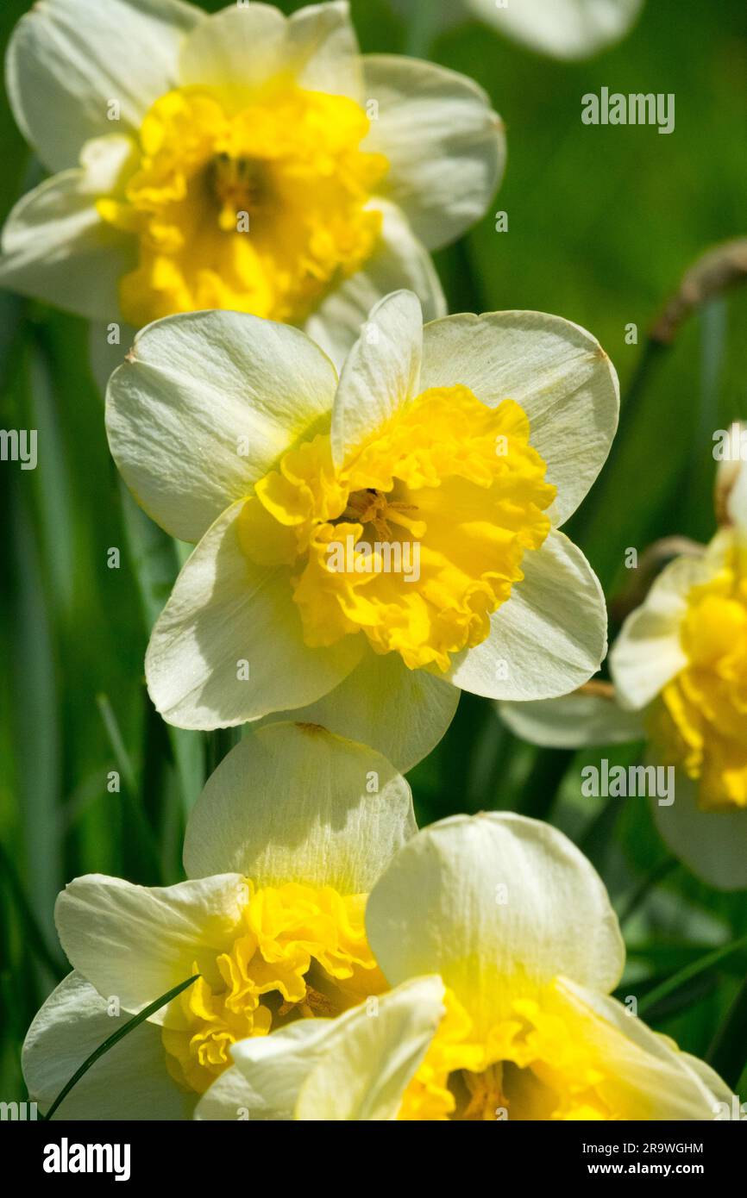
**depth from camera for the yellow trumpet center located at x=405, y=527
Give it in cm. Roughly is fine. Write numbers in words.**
Thirty-four centimetres

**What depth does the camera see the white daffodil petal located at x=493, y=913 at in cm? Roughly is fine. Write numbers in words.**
Thirty centimetres

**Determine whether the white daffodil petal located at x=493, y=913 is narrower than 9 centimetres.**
Yes

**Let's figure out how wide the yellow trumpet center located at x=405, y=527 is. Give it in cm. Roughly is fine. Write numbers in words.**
Five centimetres

